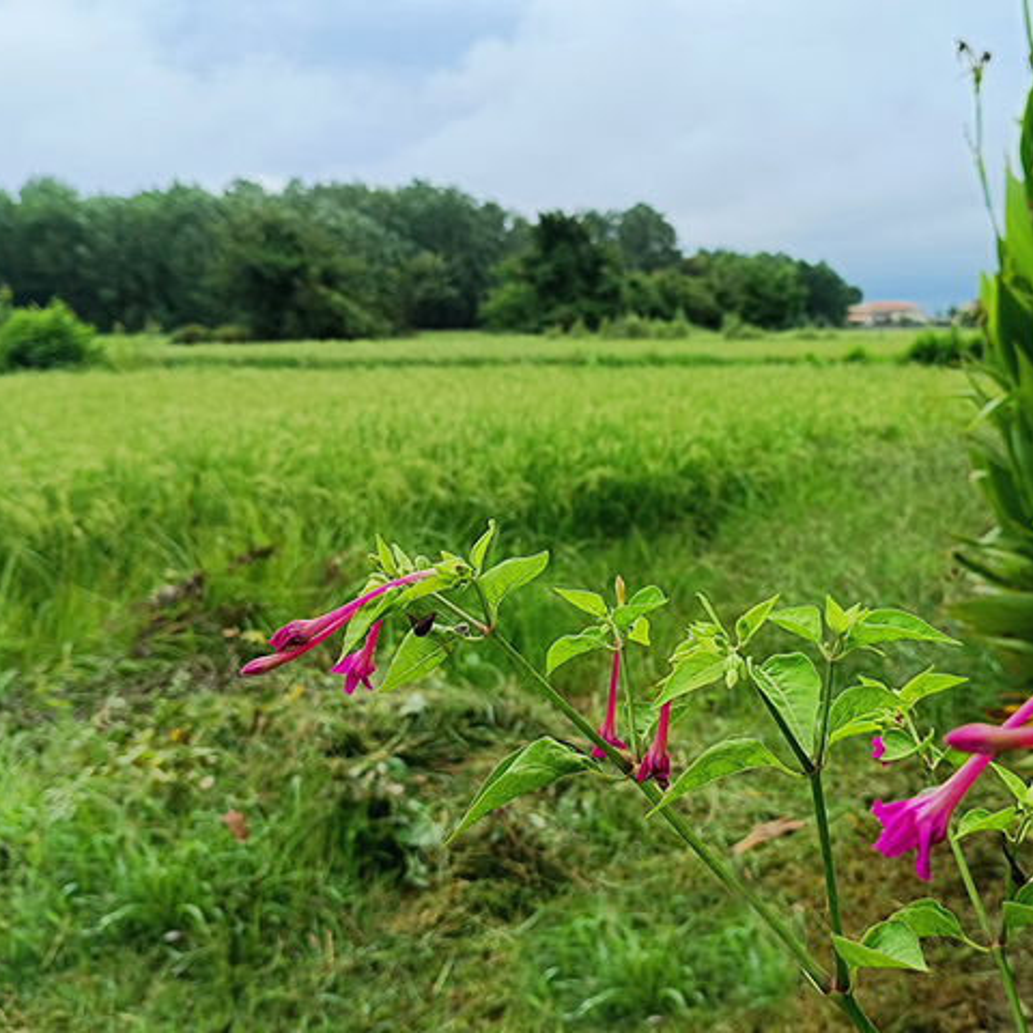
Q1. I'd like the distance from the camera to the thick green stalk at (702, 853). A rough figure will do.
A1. Looks like 30 centimeters.

